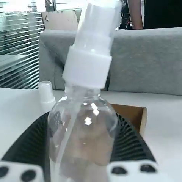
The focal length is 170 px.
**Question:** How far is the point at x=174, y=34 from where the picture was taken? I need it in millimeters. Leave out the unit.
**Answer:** 387

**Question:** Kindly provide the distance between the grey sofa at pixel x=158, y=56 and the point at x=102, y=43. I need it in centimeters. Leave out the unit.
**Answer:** 36.0

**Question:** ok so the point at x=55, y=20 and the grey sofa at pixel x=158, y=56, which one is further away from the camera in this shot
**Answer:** point at x=55, y=20

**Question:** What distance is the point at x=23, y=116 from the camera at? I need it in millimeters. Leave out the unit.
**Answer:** 462

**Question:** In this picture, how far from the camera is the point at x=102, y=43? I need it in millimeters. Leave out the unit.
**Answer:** 89

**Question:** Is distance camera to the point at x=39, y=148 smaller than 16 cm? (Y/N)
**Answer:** Y

